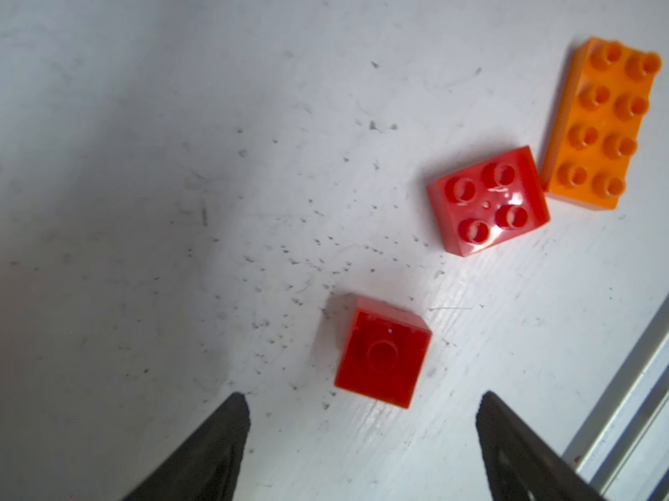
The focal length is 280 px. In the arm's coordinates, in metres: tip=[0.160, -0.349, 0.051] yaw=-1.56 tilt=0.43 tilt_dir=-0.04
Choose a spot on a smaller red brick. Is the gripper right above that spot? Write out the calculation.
Smaller red brick: at (382, 351)
Where the gripper would land: (359, 378)
Offset right in the image ≈ 0.009 m
Offset up in the image ≈ 0.010 m
Image right, in the arm's axes = (cos(yaw), sin(yaw)) = (cos(-1.56), sin(-1.56)) = (0.011, -1.000)
Image up, in the arm's axes = (-sin(yaw), cos(yaw)) = (1.000, 0.011)
Move = offset right × image right + offset up × image up = 0.009 × (0.011, -1.000) + 0.010 × (1.000, 0.011) = (0.010, -0.009) m
Target = tip + move = (0.160, -0.349) + (0.010, -0.009) = (0.170, -0.358) m
Distance to move = √(0.010² + (-0.009)²) = 0.013 m
Lined up (within 0.02 m)? 0.013 < 0.02, so yes
